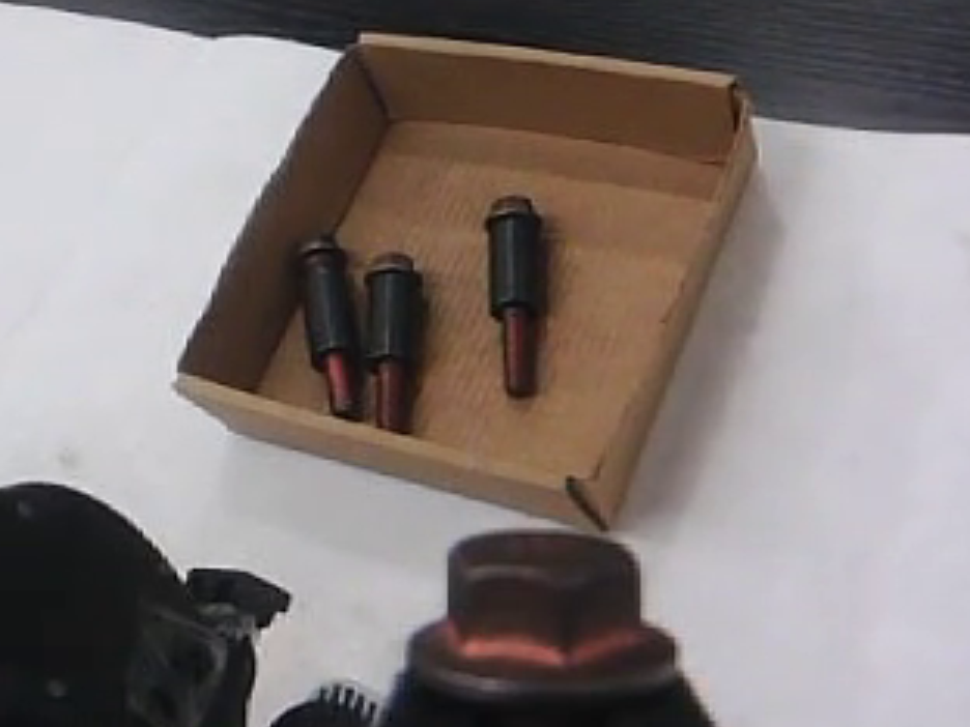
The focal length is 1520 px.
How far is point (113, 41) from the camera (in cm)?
66.9
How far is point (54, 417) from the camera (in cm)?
57.4
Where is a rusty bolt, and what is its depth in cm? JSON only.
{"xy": [545, 622], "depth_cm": 10.8}
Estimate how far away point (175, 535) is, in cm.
53.2
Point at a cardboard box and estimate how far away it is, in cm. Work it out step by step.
Position in the image: (635, 156)
Edge pixels: (386, 470), (548, 53)
Span in pixels = sqrt((548 - 386)**2 + (470 - 53)**2) = 447 px
True span ~ 15.9 cm
Depth = focal length * true span / span in pixels = 1520 * 15.9 / 447 = 54.1 cm
